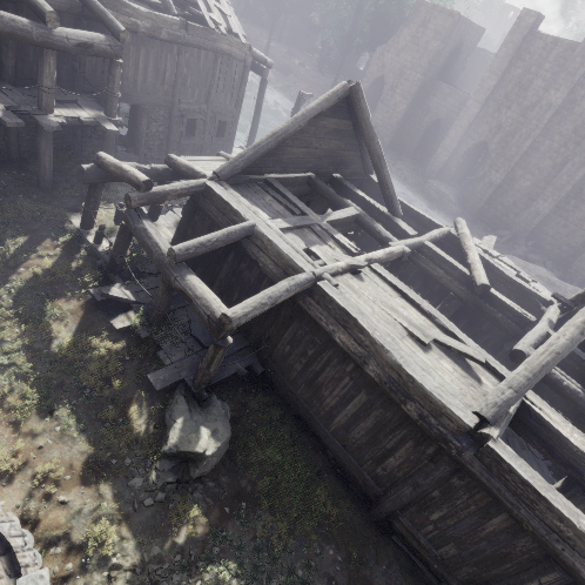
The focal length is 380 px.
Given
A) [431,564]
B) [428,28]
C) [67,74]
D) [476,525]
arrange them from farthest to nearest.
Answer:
[428,28], [67,74], [431,564], [476,525]

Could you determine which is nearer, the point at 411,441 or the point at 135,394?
the point at 411,441

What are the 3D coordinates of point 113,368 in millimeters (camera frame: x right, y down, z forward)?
(-4395, 1866, 8715)

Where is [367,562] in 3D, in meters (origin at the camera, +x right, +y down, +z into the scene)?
(1.63, 5.99, 8.05)

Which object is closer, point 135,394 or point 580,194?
point 135,394

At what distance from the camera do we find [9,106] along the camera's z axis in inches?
400

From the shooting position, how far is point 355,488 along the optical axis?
30.4ft

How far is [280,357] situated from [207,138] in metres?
15.5

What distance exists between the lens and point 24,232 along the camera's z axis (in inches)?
431

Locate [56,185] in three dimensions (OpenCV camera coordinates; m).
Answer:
(-8.36, -3.77, 12.94)

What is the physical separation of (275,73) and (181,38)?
3155cm

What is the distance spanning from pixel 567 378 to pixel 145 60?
18569 millimetres

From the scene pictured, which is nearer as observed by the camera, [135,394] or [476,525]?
[476,525]

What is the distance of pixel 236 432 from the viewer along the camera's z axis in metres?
8.63

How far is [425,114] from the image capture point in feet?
122

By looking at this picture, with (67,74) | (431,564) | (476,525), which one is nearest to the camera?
(476,525)

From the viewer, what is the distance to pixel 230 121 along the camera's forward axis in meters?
21.9

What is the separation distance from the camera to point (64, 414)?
7695 mm

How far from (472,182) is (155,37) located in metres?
28.1

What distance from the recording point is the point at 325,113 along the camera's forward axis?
42.4ft

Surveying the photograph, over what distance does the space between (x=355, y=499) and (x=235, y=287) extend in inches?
251

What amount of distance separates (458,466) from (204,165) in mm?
11114

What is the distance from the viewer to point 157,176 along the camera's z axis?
12.3m
